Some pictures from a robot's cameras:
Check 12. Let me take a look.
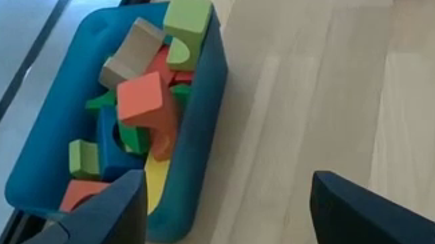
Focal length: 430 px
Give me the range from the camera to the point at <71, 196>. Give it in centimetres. Roughly 32.2 cm
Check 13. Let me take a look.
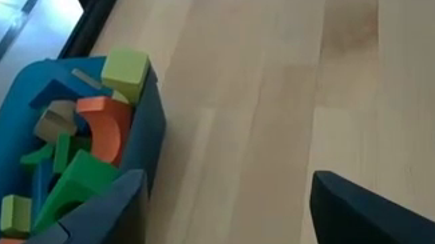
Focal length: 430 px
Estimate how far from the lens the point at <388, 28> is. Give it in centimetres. Roughly 39.5 cm
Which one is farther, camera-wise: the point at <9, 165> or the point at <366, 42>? The point at <366, 42>
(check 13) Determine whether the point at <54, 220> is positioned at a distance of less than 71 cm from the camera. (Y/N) Y
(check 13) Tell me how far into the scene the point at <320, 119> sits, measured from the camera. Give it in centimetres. Roughly 35.3 cm
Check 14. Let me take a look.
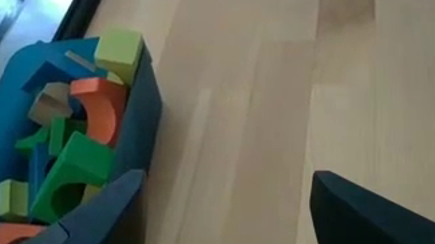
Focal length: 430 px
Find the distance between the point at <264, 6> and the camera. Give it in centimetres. Roughly 42.0 cm
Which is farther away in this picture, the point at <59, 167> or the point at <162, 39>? The point at <162, 39>
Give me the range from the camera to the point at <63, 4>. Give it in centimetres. Roughly 207.5 cm
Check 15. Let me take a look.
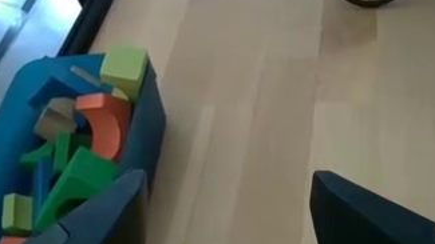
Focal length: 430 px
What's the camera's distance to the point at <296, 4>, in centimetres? Roughly 43.2 cm
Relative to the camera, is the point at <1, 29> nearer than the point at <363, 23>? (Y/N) N
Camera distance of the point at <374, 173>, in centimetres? Roughly 31.2 cm
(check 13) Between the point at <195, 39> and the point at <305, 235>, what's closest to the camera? The point at <305, 235>
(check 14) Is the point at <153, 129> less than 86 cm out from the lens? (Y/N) Y
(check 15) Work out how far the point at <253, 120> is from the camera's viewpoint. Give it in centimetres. Roughly 36.1 cm
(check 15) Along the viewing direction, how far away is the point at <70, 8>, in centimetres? Roughly 213.9 cm
